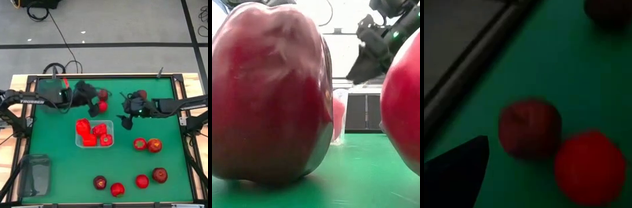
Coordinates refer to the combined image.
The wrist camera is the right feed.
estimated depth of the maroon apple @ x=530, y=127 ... 201 millimetres.
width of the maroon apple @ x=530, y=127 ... 61 millimetres.
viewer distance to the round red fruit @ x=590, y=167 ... 183 millimetres.
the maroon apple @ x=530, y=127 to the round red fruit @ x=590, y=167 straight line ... 64 millimetres.
